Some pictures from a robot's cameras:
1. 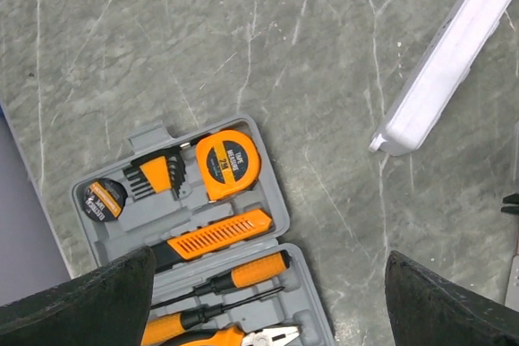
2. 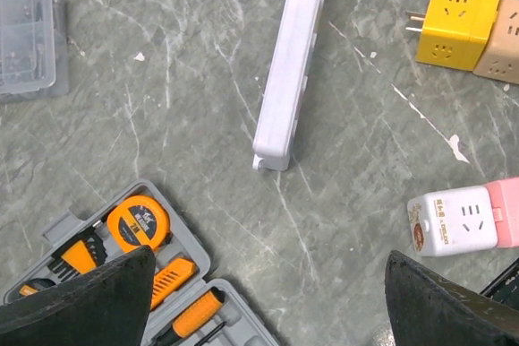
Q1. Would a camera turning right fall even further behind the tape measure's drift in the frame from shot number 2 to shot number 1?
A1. no

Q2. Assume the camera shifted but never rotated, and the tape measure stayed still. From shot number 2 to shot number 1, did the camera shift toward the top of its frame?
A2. no

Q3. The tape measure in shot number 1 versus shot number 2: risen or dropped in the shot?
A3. risen

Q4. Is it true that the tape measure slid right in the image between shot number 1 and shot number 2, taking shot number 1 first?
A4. no

